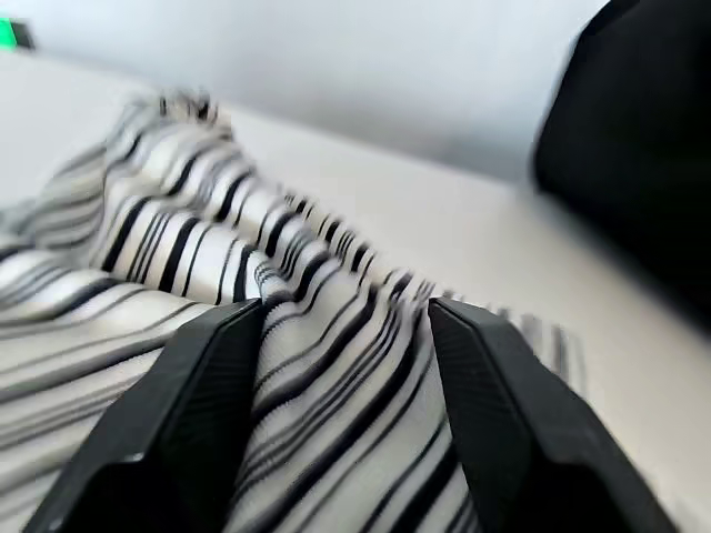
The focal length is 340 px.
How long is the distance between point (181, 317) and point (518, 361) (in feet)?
0.293

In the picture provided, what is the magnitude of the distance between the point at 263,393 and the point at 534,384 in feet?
0.186

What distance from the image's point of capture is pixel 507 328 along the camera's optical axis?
0.071m

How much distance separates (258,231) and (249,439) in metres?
0.083

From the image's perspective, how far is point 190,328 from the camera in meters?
0.072

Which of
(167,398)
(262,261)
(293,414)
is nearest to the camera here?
(167,398)

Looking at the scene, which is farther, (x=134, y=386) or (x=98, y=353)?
(x=98, y=353)

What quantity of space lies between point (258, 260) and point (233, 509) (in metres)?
0.071

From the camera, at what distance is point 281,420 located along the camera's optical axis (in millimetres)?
78

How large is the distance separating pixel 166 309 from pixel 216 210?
0.052 metres

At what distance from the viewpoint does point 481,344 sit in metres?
0.067

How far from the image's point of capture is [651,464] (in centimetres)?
15.0

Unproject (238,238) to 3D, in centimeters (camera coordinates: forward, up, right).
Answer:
(12.3, 1.8, -4.2)

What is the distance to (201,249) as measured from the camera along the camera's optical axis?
0.117 m

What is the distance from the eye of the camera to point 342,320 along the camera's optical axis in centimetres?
11.0

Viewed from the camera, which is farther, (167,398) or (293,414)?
(293,414)

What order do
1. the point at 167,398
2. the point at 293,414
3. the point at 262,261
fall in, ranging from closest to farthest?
the point at 167,398 → the point at 293,414 → the point at 262,261

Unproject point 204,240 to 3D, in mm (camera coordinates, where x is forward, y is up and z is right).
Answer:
(119, 17, -52)

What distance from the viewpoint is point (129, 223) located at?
122mm

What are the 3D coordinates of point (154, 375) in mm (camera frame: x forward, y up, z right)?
(60, -16, -35)

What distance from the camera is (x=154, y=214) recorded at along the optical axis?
12.5cm

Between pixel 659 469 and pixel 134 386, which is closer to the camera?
pixel 134 386
